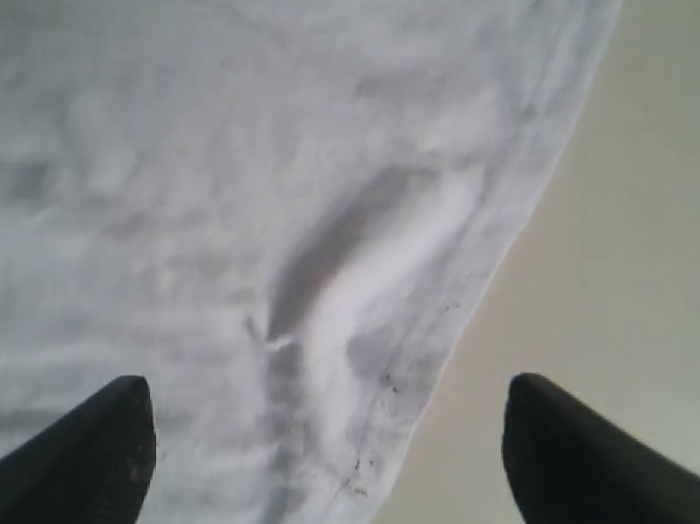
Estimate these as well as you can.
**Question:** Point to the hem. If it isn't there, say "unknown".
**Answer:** <473, 274>

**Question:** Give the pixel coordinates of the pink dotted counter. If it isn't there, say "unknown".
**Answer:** unknown

